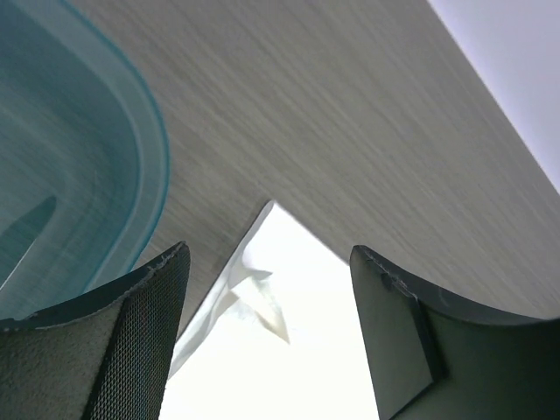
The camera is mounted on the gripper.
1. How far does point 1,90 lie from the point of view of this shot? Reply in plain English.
Point 1,90 appears at a camera distance of 205 millimetres.
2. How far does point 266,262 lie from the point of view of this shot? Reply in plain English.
Point 266,262 appears at a camera distance of 278 millimetres.
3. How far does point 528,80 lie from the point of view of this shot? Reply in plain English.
Point 528,80 appears at a camera distance of 445 millimetres.
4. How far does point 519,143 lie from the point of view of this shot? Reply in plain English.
Point 519,143 appears at a camera distance of 498 millimetres.
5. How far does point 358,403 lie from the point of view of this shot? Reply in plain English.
Point 358,403 appears at a camera distance of 307 millimetres.
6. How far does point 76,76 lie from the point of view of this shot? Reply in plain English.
Point 76,76 appears at a camera distance of 194 millimetres.
